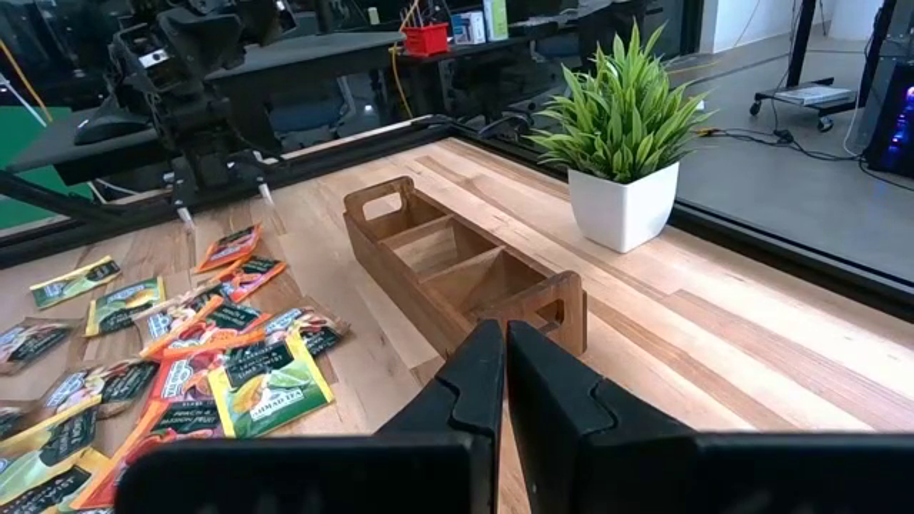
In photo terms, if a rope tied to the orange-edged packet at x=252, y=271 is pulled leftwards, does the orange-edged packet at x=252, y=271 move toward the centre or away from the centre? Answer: Away from the centre.
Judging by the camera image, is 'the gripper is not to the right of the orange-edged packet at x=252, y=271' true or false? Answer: False.
